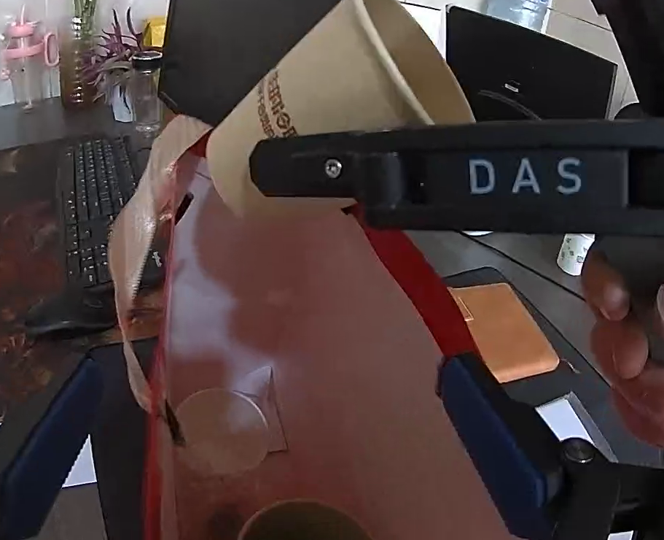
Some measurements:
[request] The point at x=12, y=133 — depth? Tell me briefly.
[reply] Approximately 31.4 inches.
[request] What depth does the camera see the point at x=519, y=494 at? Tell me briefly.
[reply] Somewhere near 2.9 inches.
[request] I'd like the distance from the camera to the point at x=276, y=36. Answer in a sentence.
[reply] The depth is 18.7 inches.
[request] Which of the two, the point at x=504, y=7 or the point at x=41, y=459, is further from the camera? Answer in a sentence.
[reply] The point at x=504, y=7 is farther.
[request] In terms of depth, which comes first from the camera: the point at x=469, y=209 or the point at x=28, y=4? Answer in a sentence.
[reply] It looks like the point at x=469, y=209 is nearer.
